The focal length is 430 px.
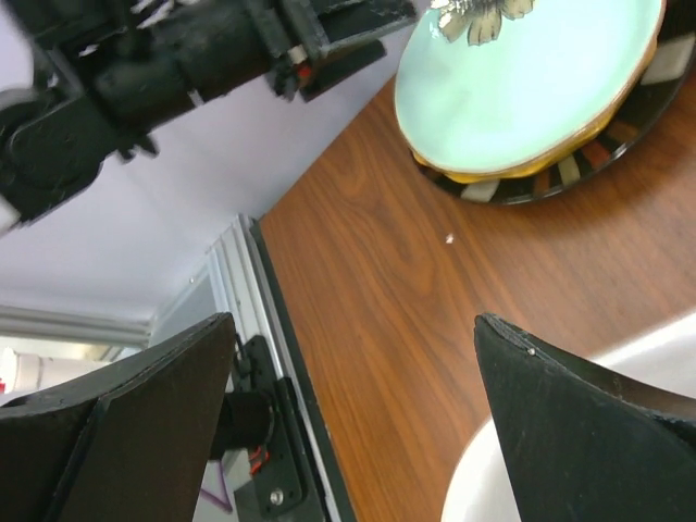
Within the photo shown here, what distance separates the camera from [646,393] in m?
0.08

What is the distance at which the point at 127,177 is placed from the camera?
52.7cm

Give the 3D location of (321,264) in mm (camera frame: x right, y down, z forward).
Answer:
(-42, -4, 506)

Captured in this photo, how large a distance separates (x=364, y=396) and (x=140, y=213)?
1.290ft

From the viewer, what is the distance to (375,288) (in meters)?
0.44

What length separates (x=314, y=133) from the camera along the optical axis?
56.1 cm

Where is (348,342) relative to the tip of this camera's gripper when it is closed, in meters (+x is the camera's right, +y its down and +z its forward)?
(-0.007, 0.060, 0.302)

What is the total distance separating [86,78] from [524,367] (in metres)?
0.28

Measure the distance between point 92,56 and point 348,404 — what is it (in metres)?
0.35

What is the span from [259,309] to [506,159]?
1.208 feet

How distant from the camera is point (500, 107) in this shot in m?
0.32

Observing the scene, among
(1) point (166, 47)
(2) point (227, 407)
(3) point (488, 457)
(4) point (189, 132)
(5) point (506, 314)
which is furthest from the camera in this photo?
(4) point (189, 132)

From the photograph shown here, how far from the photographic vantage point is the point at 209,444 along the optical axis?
12.3 cm

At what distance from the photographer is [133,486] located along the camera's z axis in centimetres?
8.2

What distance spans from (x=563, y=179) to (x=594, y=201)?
0.169 ft

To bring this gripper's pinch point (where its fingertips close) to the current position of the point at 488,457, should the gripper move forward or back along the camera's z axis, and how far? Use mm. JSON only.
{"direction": "forward", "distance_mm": 41}

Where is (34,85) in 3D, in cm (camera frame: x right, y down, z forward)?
(-19.1, -10.8, 25.0)

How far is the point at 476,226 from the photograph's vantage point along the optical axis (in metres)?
0.38

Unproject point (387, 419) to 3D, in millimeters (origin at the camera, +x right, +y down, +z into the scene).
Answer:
(29, 142, 400)

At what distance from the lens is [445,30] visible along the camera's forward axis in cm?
36.8

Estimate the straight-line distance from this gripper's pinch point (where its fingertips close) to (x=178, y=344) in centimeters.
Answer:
6.0

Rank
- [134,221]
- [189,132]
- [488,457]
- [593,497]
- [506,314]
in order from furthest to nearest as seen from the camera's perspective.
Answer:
[134,221] > [189,132] > [506,314] > [488,457] > [593,497]

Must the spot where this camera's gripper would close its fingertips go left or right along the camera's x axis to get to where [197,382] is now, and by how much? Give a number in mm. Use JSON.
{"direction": "left", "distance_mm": 41}

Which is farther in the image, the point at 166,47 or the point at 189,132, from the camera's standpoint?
the point at 189,132

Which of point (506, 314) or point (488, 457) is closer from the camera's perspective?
point (488, 457)

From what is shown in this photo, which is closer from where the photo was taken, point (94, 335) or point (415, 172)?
point (415, 172)

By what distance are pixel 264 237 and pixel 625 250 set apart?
0.43 m
